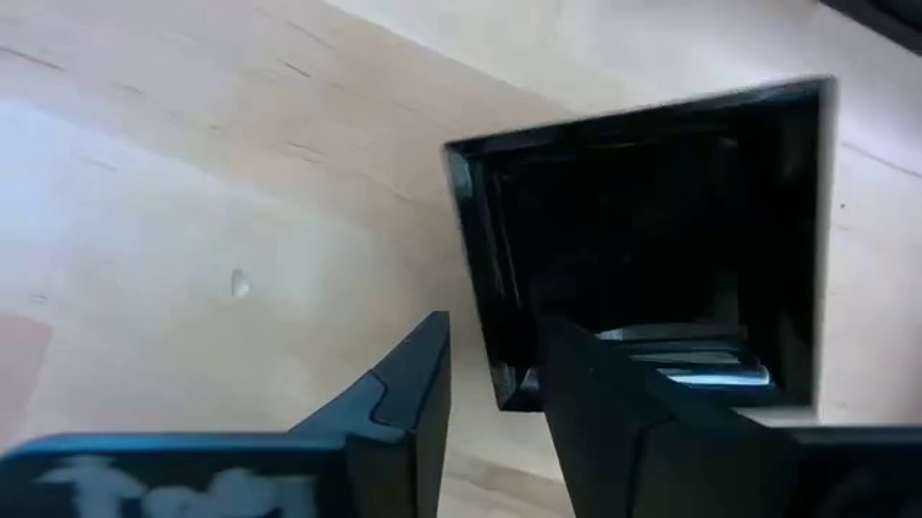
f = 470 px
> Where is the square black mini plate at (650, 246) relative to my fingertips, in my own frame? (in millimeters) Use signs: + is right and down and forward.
(35, -19, 9)
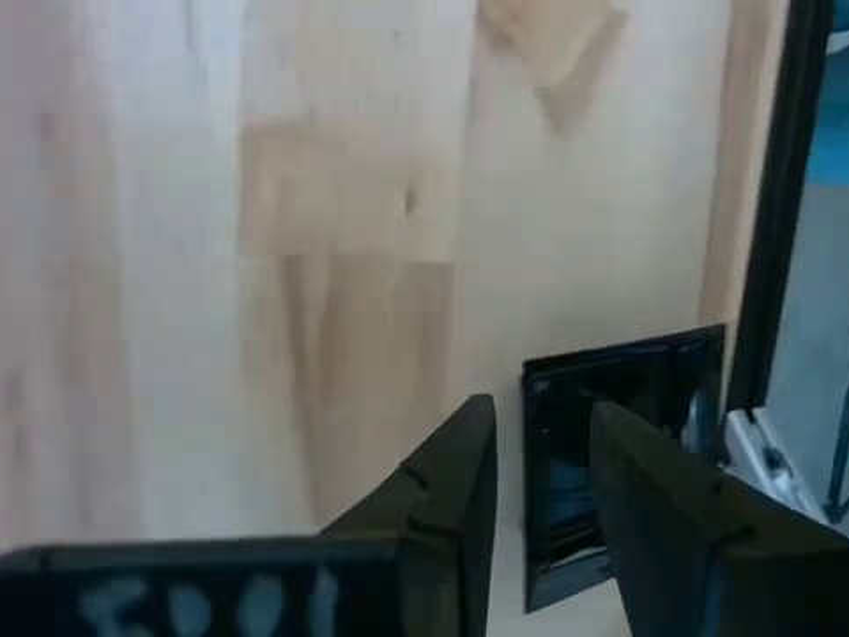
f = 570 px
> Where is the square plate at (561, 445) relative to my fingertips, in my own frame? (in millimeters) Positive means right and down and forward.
(5, 22, 27)
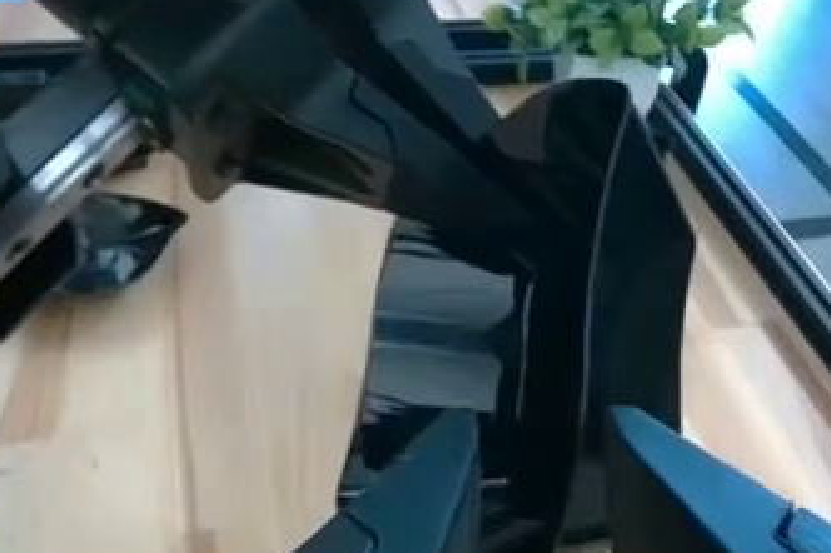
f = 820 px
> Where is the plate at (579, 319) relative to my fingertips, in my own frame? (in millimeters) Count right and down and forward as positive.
(6, -4, 39)
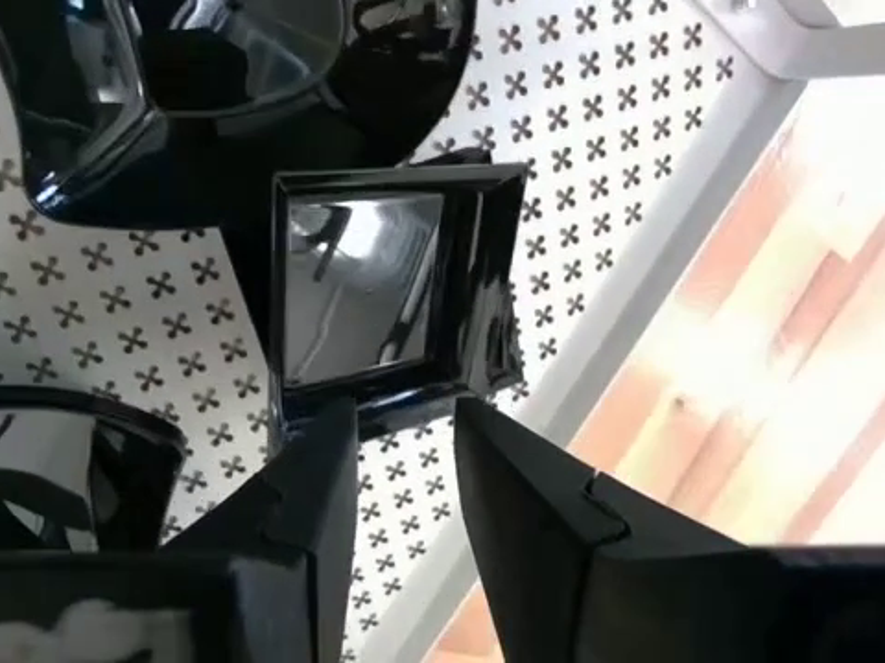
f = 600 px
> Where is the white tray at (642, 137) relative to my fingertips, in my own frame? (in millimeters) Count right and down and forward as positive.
(71, -46, 87)
